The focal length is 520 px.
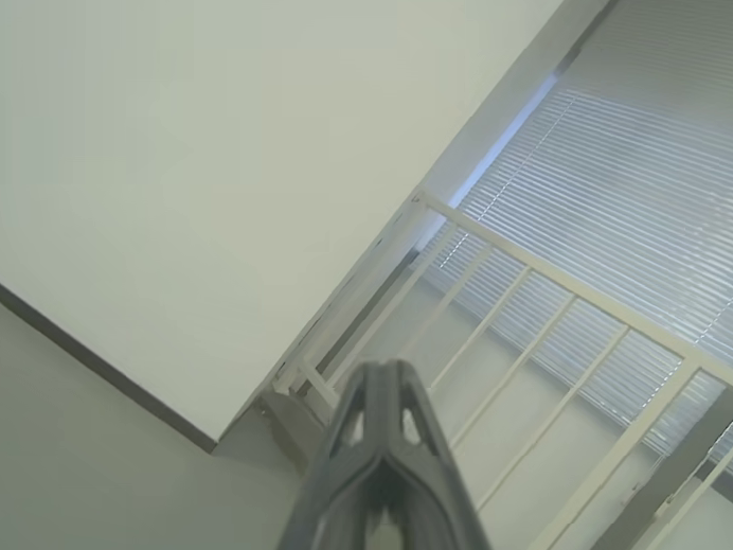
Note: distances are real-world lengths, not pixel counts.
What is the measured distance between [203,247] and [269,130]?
1.072 feet

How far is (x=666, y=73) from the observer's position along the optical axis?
1.311m

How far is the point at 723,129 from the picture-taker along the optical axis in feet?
3.889

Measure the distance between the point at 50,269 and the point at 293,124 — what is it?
2.252 feet

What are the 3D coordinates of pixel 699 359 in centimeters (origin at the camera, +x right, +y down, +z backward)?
(69.8, 17.8, -101.4)

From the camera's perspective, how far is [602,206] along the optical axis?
1.305 m

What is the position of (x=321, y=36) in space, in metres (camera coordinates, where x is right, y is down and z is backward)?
(-0.106, -0.573, -1.238)

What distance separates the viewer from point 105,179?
125.5cm

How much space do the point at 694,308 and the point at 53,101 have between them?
60.38 inches

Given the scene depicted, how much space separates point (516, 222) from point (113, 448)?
1.138 meters

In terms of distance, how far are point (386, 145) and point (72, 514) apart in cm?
99.9

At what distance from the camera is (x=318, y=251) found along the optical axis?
129.3 cm

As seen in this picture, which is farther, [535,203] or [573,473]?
[535,203]

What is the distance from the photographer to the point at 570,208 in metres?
1.349

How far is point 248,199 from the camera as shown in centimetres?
127.0

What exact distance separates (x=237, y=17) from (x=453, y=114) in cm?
56.6

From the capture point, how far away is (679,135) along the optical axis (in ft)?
4.085

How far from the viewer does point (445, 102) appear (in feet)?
4.169

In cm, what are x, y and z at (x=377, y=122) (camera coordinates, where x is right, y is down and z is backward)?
(3.1, -37.6, -127.0)
